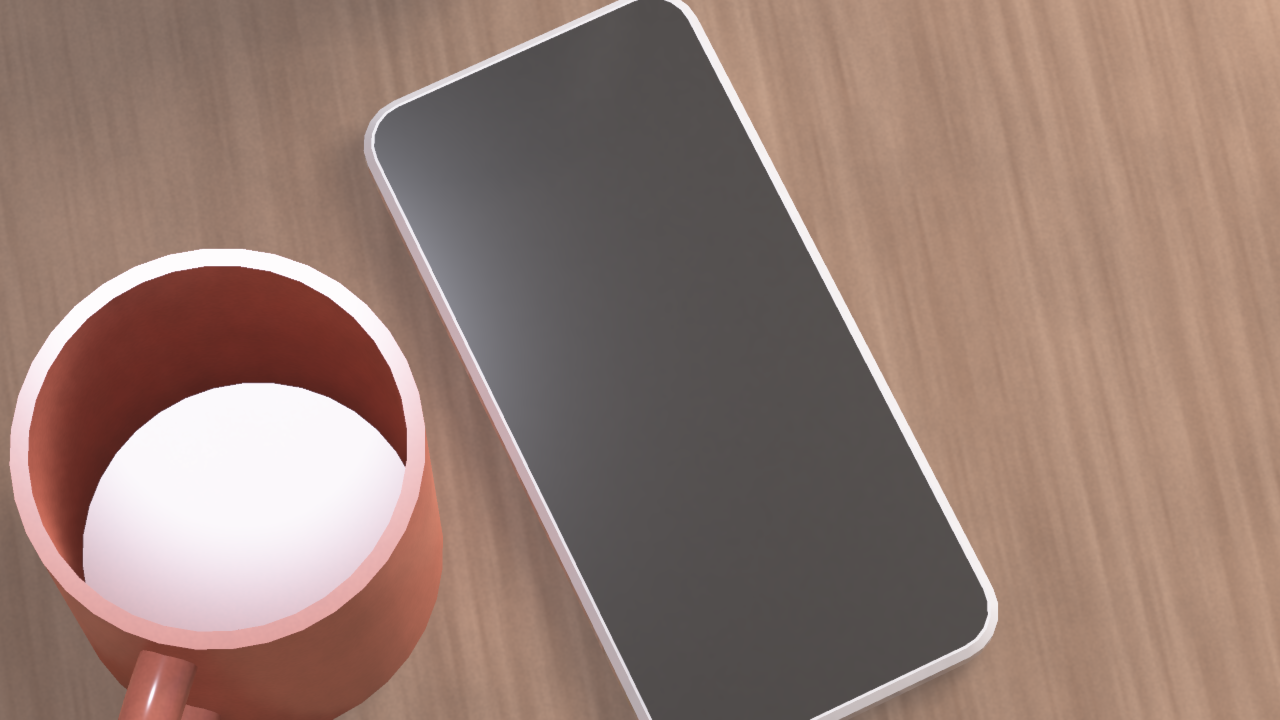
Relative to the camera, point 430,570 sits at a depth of 70 centimeters.
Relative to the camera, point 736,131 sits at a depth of 74 centimeters.
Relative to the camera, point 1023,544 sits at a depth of 73 centimeters.
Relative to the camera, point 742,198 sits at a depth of 74 centimeters.
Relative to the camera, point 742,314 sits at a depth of 73 centimeters.
